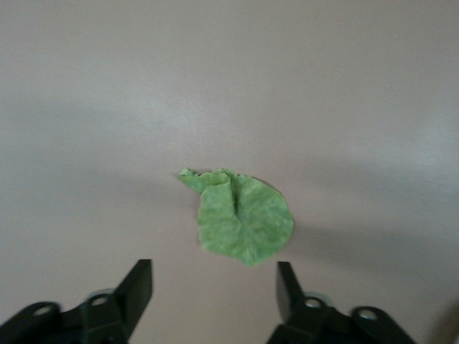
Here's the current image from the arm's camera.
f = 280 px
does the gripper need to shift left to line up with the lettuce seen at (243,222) nope
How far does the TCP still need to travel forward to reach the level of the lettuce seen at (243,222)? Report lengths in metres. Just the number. 0.165
